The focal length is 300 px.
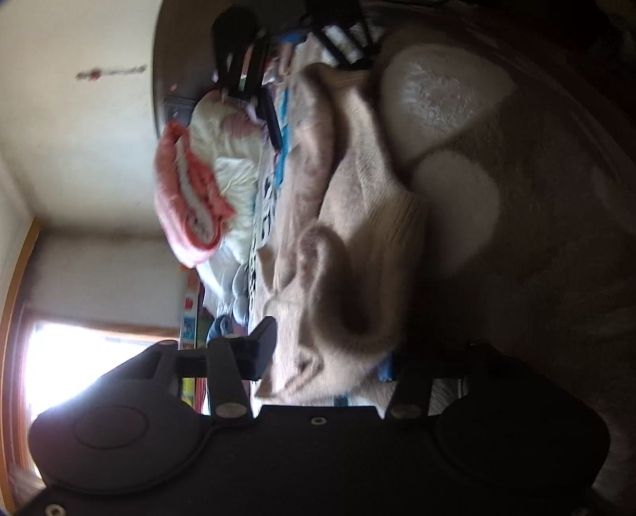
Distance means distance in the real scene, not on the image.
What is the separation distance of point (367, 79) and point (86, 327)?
7.218 feet

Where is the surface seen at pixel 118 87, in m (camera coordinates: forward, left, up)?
(1.027, 0.982, 0.822)

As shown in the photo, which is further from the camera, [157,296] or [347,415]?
[157,296]

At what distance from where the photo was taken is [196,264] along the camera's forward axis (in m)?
1.424

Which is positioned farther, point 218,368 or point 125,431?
point 218,368

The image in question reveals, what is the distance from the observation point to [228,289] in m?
1.431

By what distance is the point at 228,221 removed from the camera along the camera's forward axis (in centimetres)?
111.2

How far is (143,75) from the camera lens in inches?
40.20

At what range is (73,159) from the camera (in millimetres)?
1279

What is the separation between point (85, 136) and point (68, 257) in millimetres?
1087

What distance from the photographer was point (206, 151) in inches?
39.79

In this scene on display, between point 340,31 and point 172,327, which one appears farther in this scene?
point 172,327

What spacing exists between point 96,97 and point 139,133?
344mm

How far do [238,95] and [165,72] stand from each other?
3.901 ft

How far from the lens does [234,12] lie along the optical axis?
7.06 inches

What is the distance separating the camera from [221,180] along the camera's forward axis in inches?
39.45

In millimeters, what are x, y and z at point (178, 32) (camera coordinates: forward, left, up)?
(837, 567, 895)
